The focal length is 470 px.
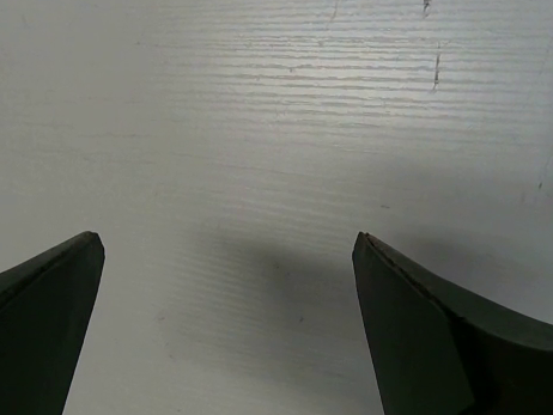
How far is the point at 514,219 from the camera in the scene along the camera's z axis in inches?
7.87

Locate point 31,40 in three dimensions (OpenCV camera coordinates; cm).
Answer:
(-13.5, -9.3, 24.7)

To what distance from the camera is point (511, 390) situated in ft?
0.21

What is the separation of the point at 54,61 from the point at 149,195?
9.1cm

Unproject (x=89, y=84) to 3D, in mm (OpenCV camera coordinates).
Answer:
(-100, -66, 242)

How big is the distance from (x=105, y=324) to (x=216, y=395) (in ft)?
0.24

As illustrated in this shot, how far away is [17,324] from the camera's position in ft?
0.30

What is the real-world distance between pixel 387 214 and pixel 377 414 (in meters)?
0.10

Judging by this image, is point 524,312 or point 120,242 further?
point 120,242

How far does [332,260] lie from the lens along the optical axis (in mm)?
222

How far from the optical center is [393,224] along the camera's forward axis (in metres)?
0.21

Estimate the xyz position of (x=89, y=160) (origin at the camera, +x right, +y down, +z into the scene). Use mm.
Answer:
(-102, -25, 248)

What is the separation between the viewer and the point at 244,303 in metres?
0.24

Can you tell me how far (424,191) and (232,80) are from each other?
0.333 ft

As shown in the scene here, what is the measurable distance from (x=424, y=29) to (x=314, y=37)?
47 millimetres

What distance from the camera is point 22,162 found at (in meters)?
0.26

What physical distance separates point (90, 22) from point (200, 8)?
0.06 meters

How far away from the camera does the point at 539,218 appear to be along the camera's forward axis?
0.20 m

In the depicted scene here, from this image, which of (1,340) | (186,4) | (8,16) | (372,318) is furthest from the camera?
(8,16)

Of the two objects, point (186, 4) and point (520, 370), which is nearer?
point (520, 370)

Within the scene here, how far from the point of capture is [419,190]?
20.8 centimetres

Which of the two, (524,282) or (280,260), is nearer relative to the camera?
(524,282)

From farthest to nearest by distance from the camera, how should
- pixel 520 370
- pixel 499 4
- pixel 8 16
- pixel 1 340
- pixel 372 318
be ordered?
pixel 8 16
pixel 499 4
pixel 372 318
pixel 1 340
pixel 520 370
